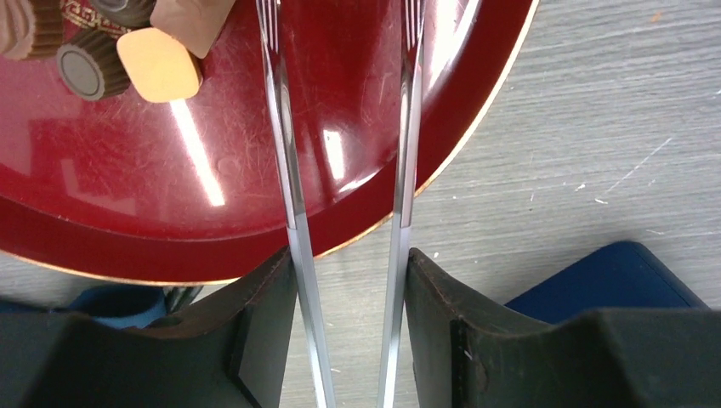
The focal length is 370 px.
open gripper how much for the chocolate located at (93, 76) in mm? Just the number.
21
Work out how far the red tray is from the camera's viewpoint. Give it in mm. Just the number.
190
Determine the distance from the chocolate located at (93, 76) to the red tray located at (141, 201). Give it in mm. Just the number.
72
